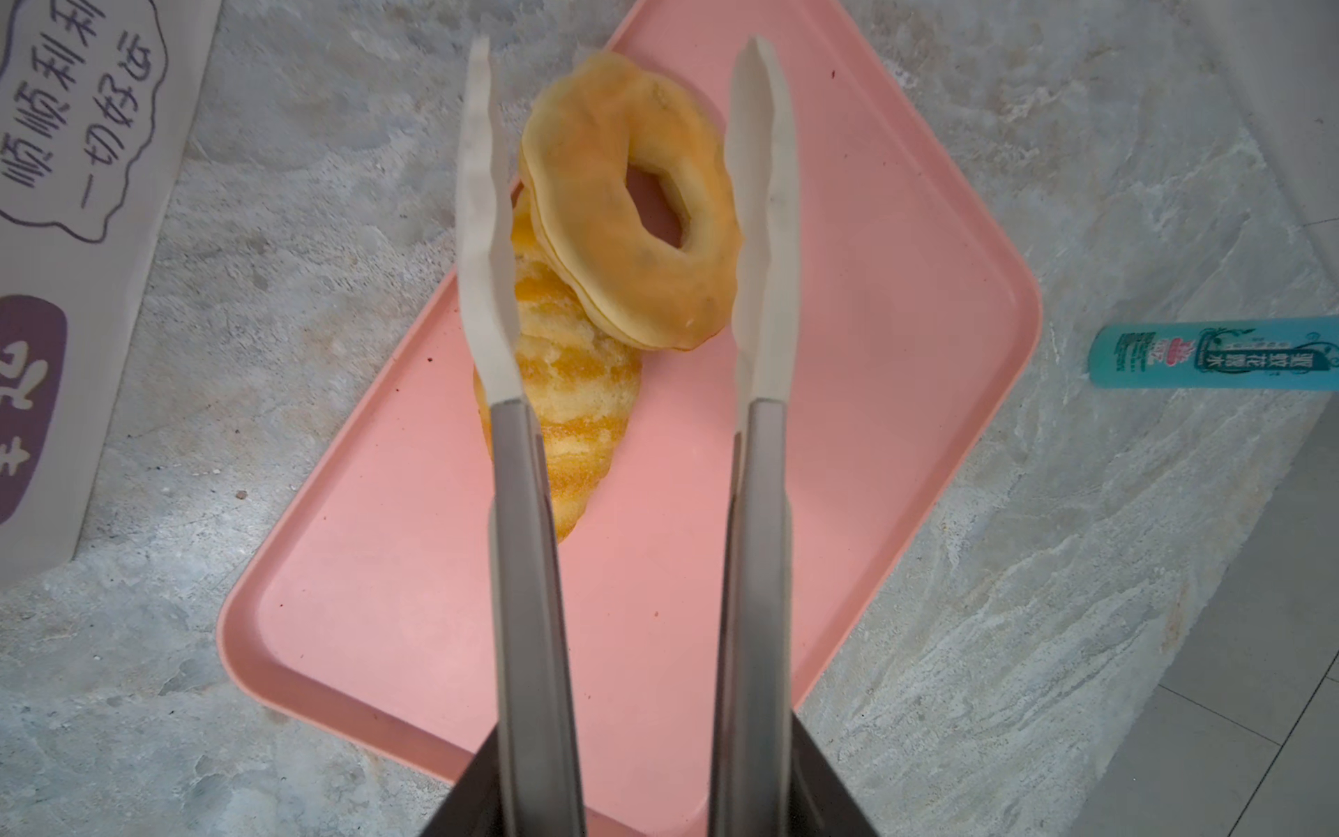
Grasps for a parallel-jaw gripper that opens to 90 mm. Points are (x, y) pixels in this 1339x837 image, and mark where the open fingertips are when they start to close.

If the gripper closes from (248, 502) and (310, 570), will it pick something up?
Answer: Yes

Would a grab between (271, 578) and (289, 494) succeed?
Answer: No

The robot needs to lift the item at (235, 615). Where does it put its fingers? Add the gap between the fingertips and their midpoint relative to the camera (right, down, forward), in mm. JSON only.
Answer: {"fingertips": [[214, 546], [332, 542]], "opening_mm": 42, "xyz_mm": [-154, 36, 196]}

